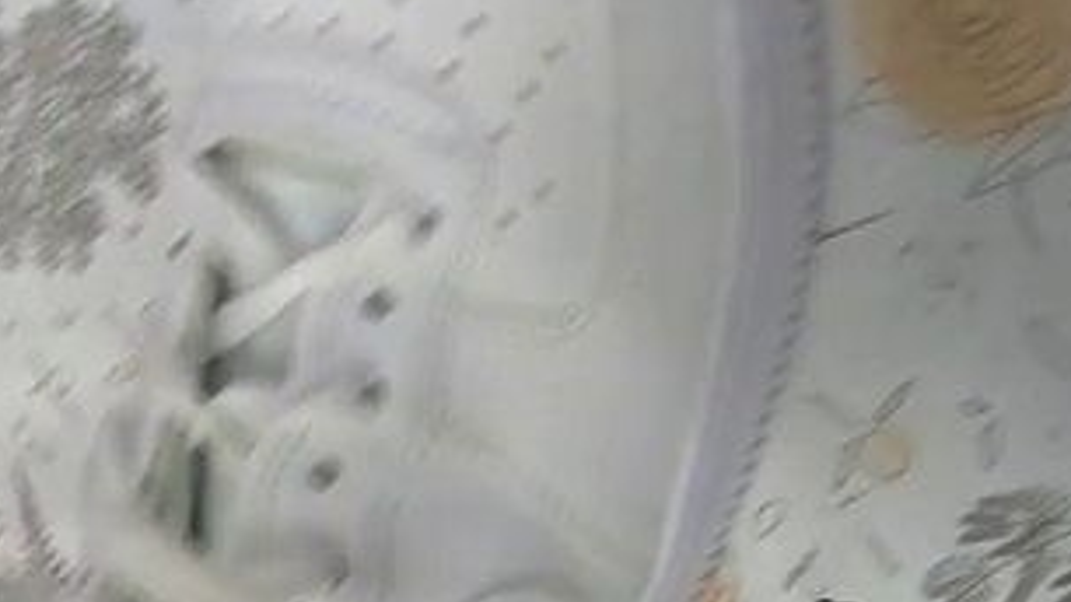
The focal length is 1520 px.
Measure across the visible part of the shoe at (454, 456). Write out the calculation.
Physical size ≈ 10.2 cm
Endpoints: (141, 388), (726, 516)
Size in the image = sqrt((726 - 141)^2 + (516 - 388)^2) = 599 px
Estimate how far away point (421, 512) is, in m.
0.230
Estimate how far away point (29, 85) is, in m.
0.341
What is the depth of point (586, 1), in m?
0.216
